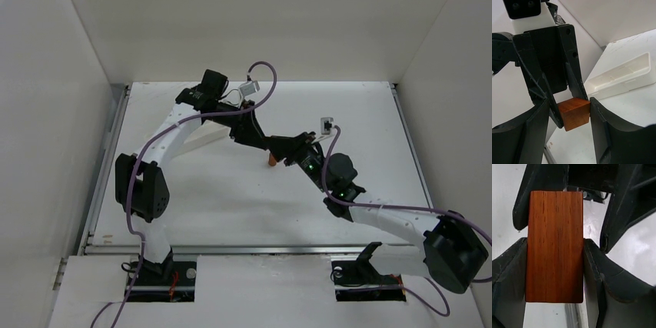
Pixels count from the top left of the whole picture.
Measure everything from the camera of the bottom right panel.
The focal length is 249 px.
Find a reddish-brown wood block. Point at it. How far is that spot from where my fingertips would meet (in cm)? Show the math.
Where the fingertips would meet: at (554, 244), depth ≈ 14.9 cm
Reddish-brown wood block: at (554, 245), depth ≈ 12.9 cm
Ahead = object depth − fingertip depth = 12.9 − 14.9 = -2.0 cm
Right of the fingertips ≈ 0.1 cm
Down from the fingertips ≈ -0.2 cm
Total distance = √(ahead² + right² + down²) = √((-2.0)² + 0.1² + (-0.2)²) = 2.0 cm
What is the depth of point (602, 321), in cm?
7.6
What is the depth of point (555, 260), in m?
0.13
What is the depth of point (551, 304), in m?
0.43
